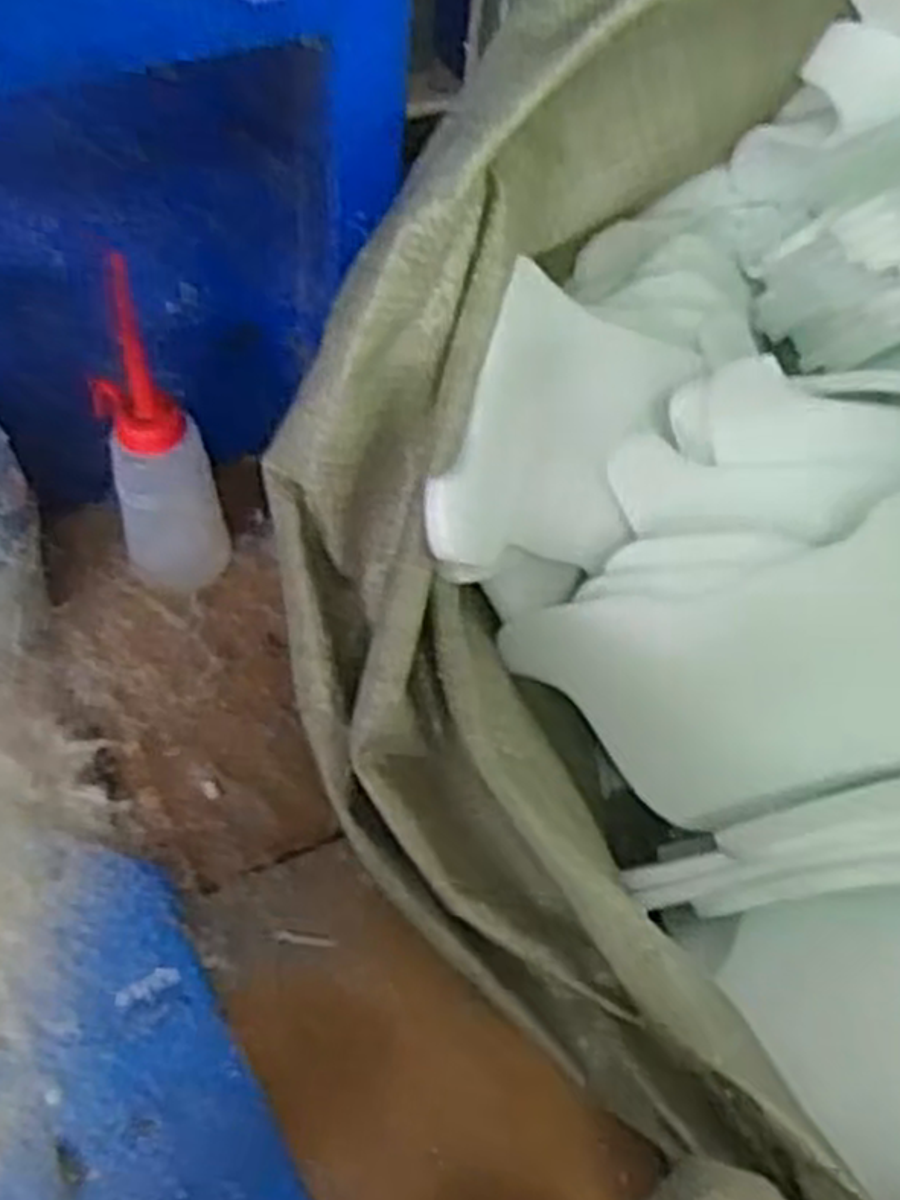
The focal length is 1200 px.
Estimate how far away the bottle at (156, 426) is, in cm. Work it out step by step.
Opposite edges: (108, 254), (191, 592)
True size ~ 16.9 cm
Size in the image = sqrt((191 - 108)**2 + (592 - 254)**2) = 348 px
Distance = focal length * true size / size in the image = 1200 * 16.9 / 348 = 58.3 cm
